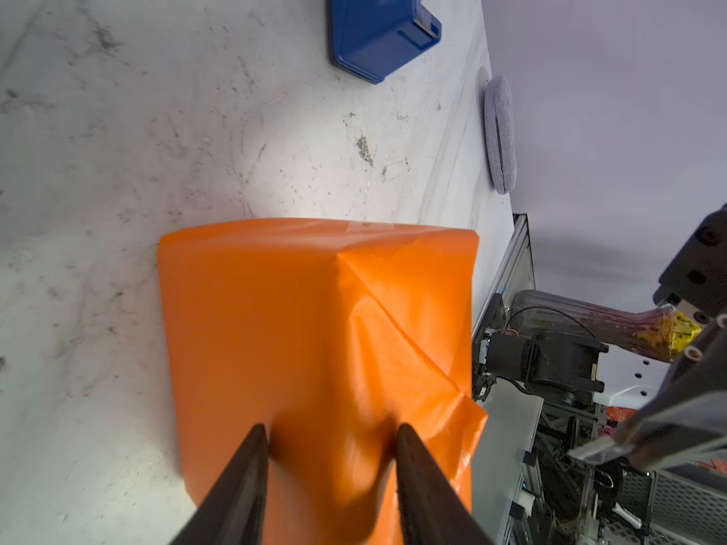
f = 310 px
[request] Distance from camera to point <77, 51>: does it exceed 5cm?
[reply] Yes.
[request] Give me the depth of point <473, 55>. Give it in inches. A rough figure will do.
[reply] The z-distance from the camera to point <473, 55> is 17in.
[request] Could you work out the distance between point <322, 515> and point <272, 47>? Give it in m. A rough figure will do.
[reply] Point <272, 47> lies at a distance from point <322, 515> of about 0.23m.
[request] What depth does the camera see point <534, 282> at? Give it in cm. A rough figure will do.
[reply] The distance from the camera to point <534, 282> is 78cm.
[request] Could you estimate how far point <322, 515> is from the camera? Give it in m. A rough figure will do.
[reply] Relative to the camera, point <322, 515> sits at a depth of 0.08m.
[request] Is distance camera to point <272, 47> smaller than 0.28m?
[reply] Yes.
